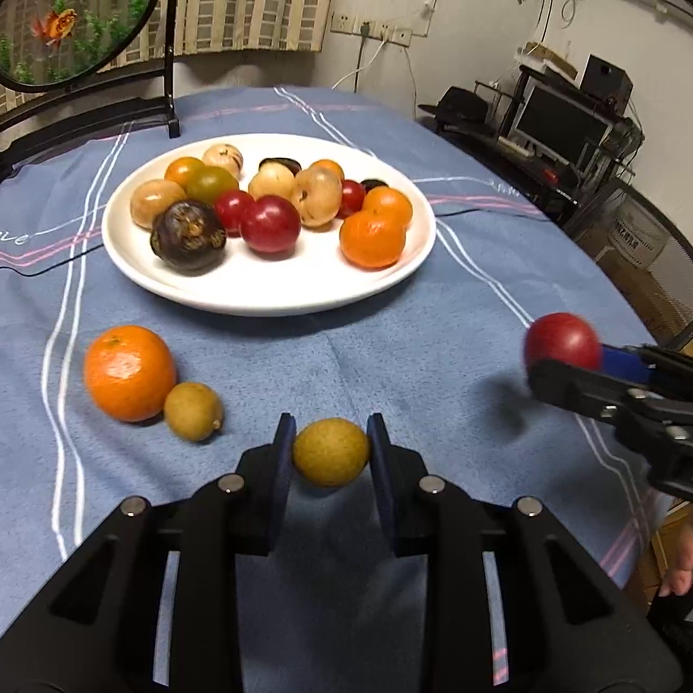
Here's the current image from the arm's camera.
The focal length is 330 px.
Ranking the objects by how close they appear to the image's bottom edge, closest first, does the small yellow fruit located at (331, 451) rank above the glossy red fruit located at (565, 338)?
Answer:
yes
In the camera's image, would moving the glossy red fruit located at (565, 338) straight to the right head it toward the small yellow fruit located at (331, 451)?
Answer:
no
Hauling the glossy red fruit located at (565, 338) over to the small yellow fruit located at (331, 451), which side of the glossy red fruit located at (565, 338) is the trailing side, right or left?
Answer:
right
